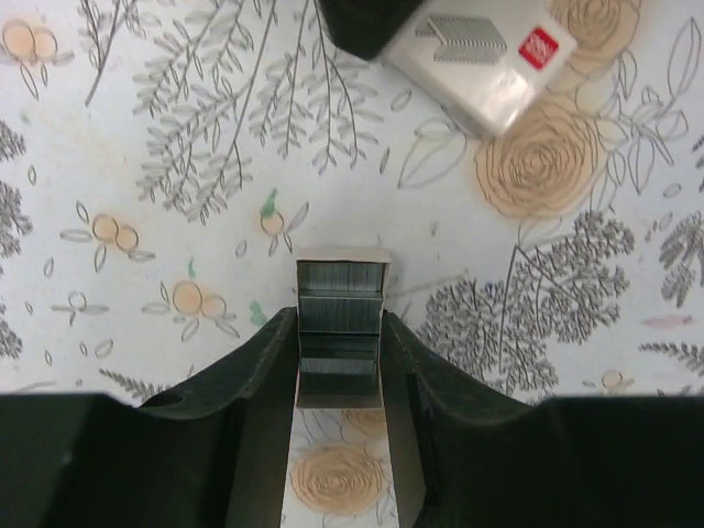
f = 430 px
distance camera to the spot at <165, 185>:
14 cm
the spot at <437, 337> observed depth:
16 cm
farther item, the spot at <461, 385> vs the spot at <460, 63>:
the spot at <460, 63>
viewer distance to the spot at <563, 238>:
15 cm
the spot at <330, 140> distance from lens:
14 cm
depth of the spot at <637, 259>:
15 cm
